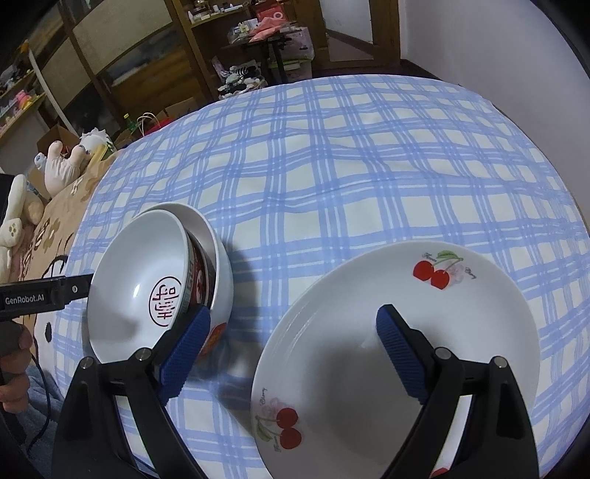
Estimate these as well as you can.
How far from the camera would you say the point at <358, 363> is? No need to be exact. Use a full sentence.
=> The depth of the point at <358, 363> is 120 mm.
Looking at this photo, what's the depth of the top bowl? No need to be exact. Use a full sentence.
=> The top bowl is at a depth of 152 mm.
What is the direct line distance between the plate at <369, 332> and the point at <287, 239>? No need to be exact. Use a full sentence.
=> In the real scene, the plate at <369, 332> and the point at <287, 239> are separated by 92 mm, point to point.
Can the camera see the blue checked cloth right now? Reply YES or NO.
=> YES.
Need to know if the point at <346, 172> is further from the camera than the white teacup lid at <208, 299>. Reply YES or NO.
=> I can't tell, because I don't see any white teacup lid.
